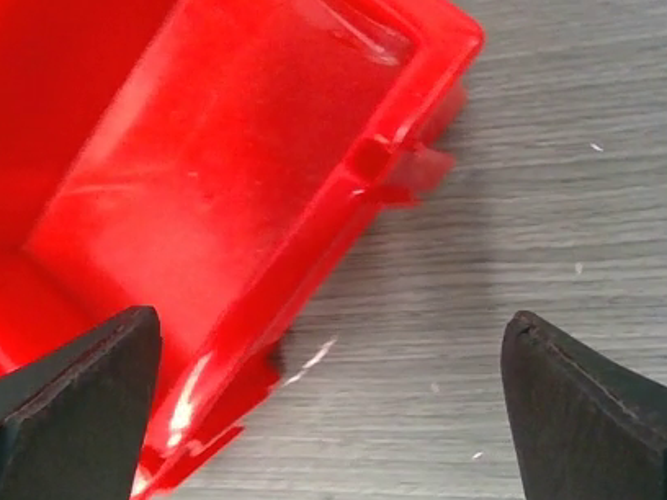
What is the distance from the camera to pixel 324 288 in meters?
0.235

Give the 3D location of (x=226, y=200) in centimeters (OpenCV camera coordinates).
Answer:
(-3.6, -1.7, 24.1)

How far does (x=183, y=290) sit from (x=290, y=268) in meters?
0.099

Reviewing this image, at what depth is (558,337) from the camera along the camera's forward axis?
0.123m

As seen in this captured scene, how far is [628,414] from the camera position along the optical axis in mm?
89

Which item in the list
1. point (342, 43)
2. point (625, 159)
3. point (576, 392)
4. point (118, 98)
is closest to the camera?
point (576, 392)

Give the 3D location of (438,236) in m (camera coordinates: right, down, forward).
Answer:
(0.033, -0.004, 0.222)

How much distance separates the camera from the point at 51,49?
21.1 cm

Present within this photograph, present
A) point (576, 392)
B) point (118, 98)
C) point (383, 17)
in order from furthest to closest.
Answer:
point (118, 98), point (383, 17), point (576, 392)

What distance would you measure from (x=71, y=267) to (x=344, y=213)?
148 millimetres

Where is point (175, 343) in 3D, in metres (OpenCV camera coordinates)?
(-0.055, 0.033, 0.250)

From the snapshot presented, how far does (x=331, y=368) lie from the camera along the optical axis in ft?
0.774

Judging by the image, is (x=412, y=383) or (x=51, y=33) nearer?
(x=51, y=33)

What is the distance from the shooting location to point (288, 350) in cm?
24.0

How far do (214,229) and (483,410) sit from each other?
0.107 m

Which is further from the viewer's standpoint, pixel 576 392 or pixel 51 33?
pixel 51 33

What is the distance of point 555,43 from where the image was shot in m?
0.207

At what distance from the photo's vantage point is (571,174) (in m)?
0.208

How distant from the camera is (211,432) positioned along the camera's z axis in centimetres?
18.1

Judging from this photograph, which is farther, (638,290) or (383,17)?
(638,290)

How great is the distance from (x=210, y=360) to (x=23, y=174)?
0.386 ft

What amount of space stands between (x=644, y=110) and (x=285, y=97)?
11.0cm
